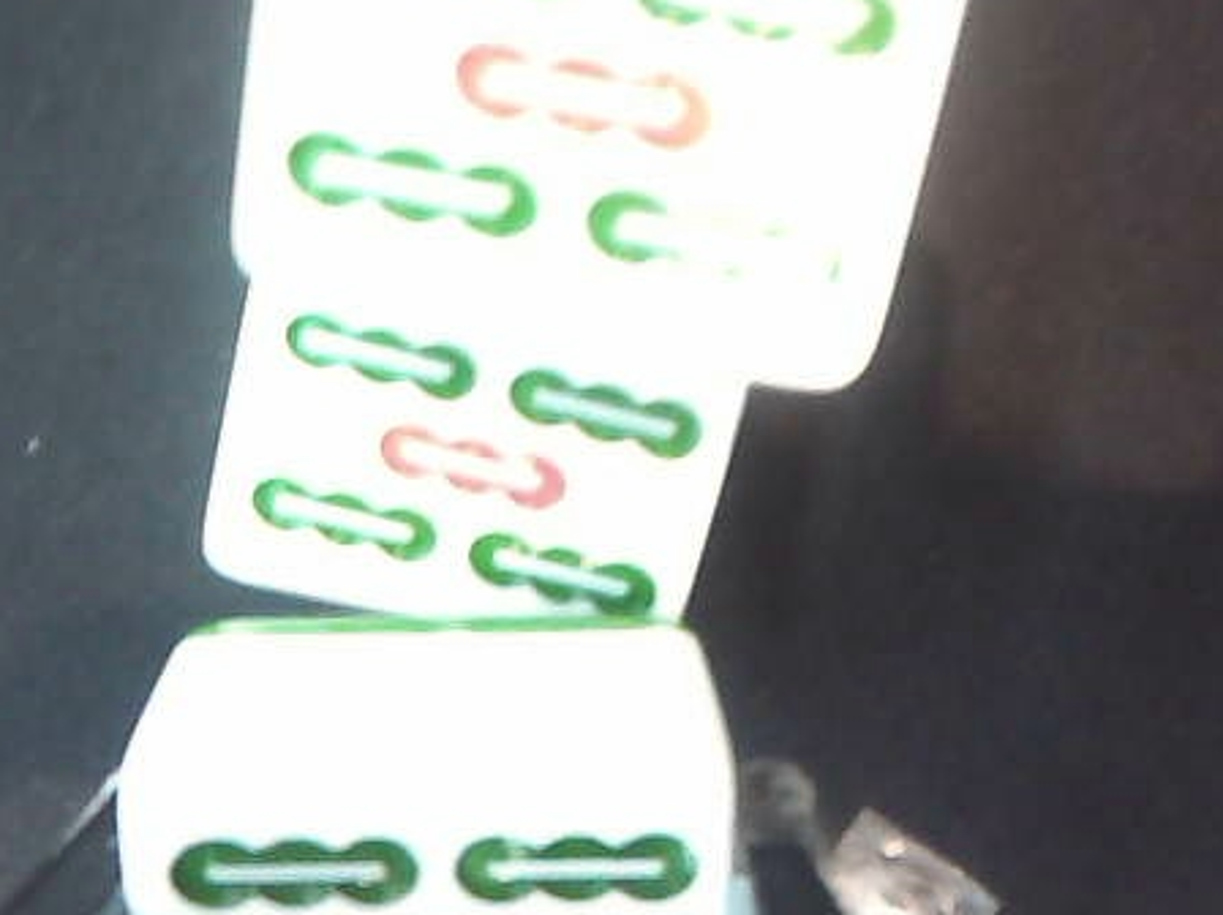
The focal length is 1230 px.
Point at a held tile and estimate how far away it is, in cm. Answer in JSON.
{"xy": [423, 763], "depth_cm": 9.0}
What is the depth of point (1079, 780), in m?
0.136
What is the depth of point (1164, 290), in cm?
12.4
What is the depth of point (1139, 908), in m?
0.139
